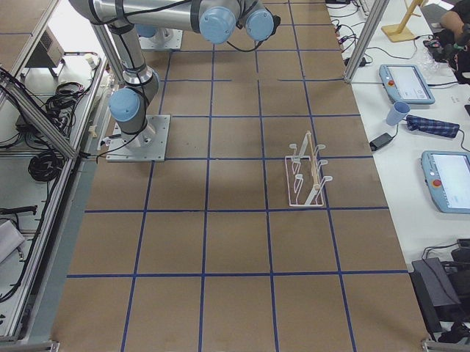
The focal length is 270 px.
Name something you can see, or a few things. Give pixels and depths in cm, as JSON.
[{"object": "wooden stand", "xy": [399, 32], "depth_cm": 170.7}, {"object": "blue cup on desk", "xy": [400, 109], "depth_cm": 131.1}, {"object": "black power adapter", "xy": [377, 143], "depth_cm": 128.5}, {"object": "blue plaid folded umbrella", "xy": [414, 122], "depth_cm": 132.9}, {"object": "white wire cup rack", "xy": [305, 184], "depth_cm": 111.4}, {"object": "aluminium frame post", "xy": [374, 20], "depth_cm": 112.2}]
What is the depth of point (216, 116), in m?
1.302
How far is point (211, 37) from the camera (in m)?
0.637
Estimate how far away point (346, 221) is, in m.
1.034
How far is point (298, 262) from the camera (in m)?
0.963
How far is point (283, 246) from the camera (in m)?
0.996
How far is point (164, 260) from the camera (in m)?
0.974
